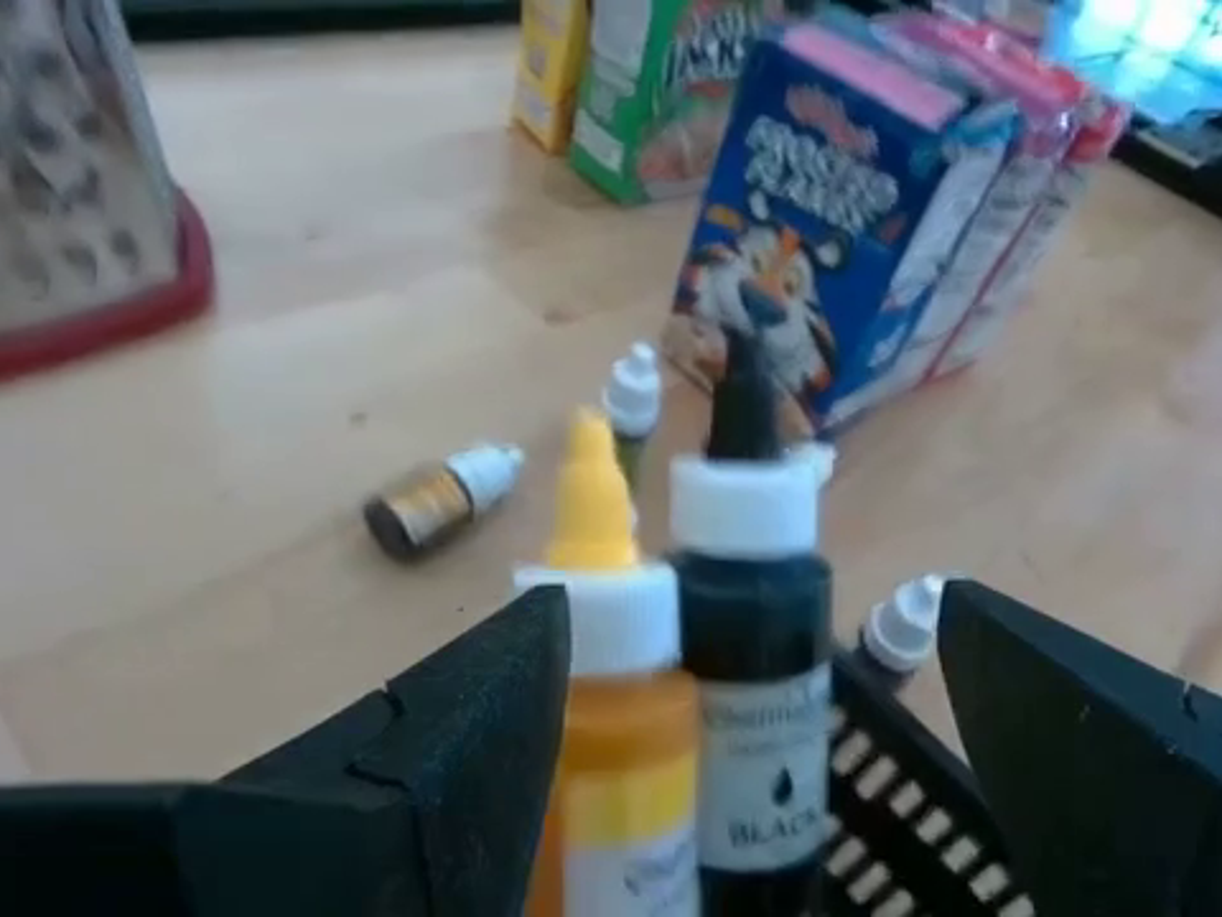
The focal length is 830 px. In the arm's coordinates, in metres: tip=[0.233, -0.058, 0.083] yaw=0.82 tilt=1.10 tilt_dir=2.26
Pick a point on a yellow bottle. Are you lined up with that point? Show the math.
Yellow bottle: at (604, 686)
Spot straight below the gripper: (699, 700)
Offset right in the picture ≈ -0.016 m
Offset up in the picture ≈ -0.001 m
Picture right, in the arm's axes = (cos(yaw), sin(yaw)) = (cos(0.82), sin(0.82)) = (0.682, 0.731)
Picture up, in the arm's axes = (-sin(yaw), cos(yaw)) = (-0.731, 0.682)
Move = offset right × picture right + offset up × picture up = -0.016 × (0.682, 0.731) + (-0.001) × (-0.731, 0.682) = (-0.010, -0.012) m
New position = tip + move = (0.233, -0.058) + (-0.010, -0.012) = (0.223, -0.070) m
Length of the move = √((-0.010)² + (-0.012)²) = 0.016 m
Lined up (within 0.02 m)? 0.016 < 0.02, so yes
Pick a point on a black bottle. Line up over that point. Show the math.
Black bottle: at (749, 666)
Spot straight below the gripper: (699, 700)
Offset right in the picture ≈ 0.010 m
Offset up in the picture ≈ 0.009 m
Picture right, in the arm's axes = (cos(yaw), sin(yaw)) = (cos(0.82), sin(0.82)) = (0.682, 0.731)
Picture up, in the arm's axes = (-sin(yaw), cos(yaw)) = (-0.731, 0.682)
Move = offset right × picture right + offset up × picture up = 0.010 × (0.682, 0.731) + 0.009 × (-0.731, 0.682) = (0.000, 0.013) m
New position = tip + move = (0.233, -0.058) + (0.000, 0.013) = (0.233, -0.045) m
Length of the move = √(0.000² + 0.013²) = 0.013 m
Lined up before the move (within 0.02 m)? 0.013 < 0.02, so yes
